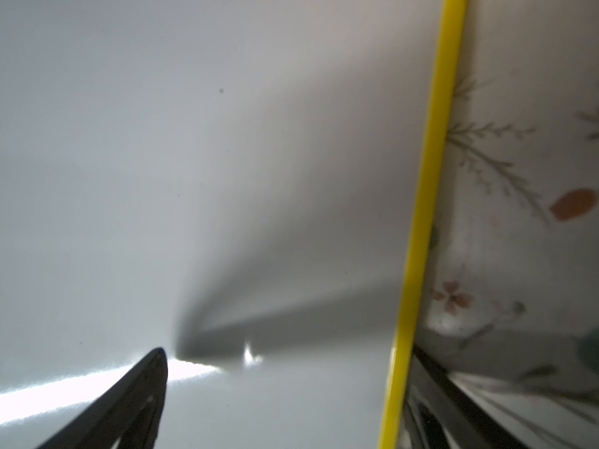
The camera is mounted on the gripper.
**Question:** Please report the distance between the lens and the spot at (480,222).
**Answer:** Approximately 77 mm

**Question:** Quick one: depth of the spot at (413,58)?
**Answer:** Approximately 80 mm

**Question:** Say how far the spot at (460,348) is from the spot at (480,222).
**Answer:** Approximately 38 mm

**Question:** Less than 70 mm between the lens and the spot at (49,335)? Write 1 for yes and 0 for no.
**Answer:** 0

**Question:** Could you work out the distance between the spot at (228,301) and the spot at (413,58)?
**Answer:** Approximately 100 mm

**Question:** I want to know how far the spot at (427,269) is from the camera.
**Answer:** Approximately 88 mm

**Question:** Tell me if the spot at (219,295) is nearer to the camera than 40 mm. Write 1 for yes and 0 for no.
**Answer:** 0

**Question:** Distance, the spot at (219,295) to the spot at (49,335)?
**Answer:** Approximately 70 mm

